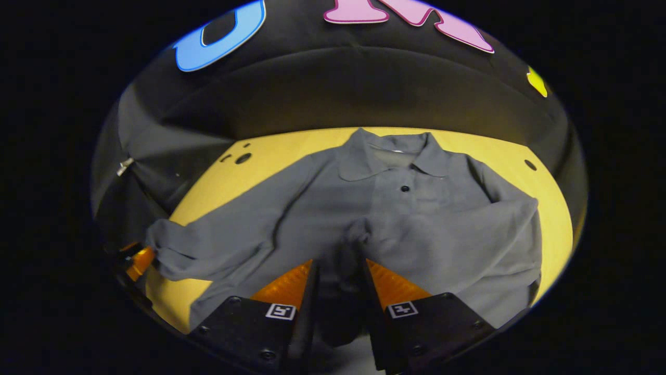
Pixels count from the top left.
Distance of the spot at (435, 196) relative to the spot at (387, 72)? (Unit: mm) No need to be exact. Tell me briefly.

Roughly 298 mm in a straight line.

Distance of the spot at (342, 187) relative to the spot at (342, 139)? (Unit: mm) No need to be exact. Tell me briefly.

Roughly 181 mm in a straight line.

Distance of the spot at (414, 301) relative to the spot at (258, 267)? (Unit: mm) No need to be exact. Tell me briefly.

Roughly 194 mm in a straight line.

